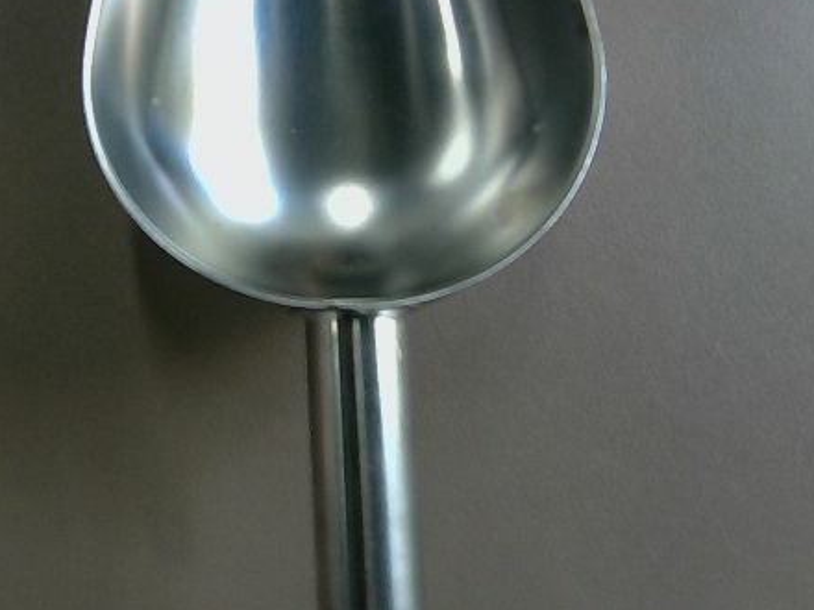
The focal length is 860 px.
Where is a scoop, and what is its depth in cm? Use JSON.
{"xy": [346, 54], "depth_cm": 18.0}
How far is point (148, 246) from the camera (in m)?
0.199
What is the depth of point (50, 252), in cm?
19.9
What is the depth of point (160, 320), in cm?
19.7
